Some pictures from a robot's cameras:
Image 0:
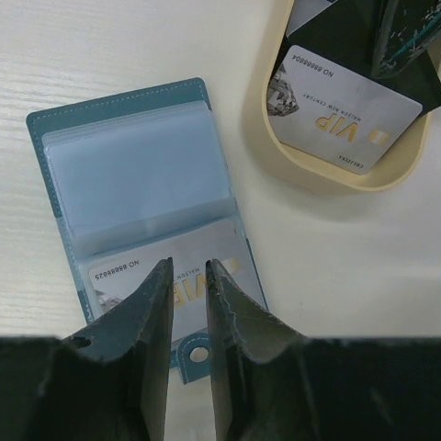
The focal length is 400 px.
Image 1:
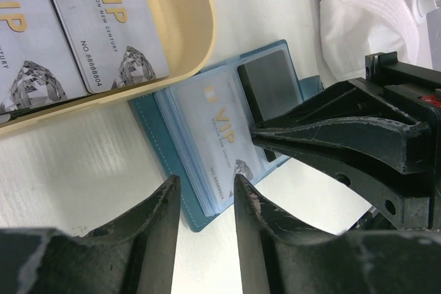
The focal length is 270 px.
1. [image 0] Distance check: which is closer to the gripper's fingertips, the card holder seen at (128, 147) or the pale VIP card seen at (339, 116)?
card holder
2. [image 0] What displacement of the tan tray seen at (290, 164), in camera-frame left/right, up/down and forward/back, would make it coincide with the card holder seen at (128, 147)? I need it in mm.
88 to the left / 11 up / 7 forward
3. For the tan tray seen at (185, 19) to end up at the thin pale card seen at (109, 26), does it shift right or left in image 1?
left
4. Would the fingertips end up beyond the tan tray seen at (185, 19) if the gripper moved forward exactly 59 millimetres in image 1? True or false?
False.
